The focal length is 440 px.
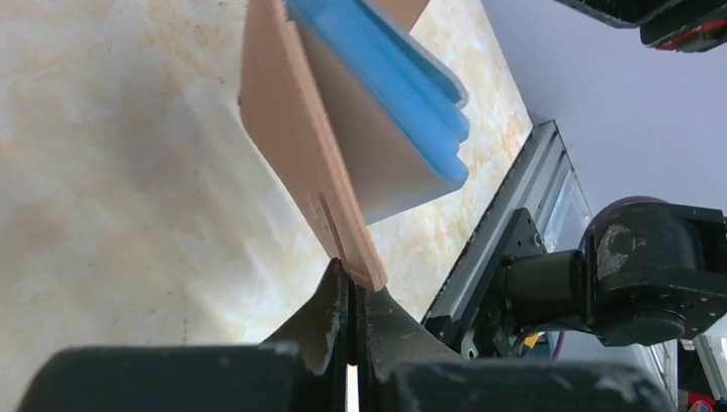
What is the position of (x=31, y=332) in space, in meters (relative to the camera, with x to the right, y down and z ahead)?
(-0.107, 0.041, 0.136)

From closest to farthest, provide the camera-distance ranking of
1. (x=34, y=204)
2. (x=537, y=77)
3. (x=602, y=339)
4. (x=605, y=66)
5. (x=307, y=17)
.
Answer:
1. (x=307, y=17)
2. (x=34, y=204)
3. (x=602, y=339)
4. (x=605, y=66)
5. (x=537, y=77)

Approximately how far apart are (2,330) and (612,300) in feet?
1.03

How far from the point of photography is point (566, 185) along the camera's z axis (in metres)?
0.57

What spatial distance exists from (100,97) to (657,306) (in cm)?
31.7

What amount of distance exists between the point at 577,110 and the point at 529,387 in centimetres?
62.4

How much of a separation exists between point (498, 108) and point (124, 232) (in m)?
0.40

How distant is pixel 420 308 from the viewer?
0.963ft

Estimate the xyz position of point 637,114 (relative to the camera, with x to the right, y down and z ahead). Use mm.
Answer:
(339, -113, 546)

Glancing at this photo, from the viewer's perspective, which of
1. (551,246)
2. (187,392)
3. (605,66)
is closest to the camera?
(187,392)

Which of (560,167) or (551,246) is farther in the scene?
(560,167)

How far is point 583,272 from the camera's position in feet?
1.04

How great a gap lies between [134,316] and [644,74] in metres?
0.59

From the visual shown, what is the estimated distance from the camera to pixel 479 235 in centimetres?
37.9

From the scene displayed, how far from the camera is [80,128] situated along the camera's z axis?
0.16 meters

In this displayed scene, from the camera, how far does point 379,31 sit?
10.1cm

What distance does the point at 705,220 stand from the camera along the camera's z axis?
28.1cm

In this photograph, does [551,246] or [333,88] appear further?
[551,246]

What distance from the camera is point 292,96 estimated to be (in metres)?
0.10

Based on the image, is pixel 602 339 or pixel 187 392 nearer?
pixel 187 392

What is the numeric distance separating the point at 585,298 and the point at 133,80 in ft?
1.01

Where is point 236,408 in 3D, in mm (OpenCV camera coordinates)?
(-9, 14, 31)

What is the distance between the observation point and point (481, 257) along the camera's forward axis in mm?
362
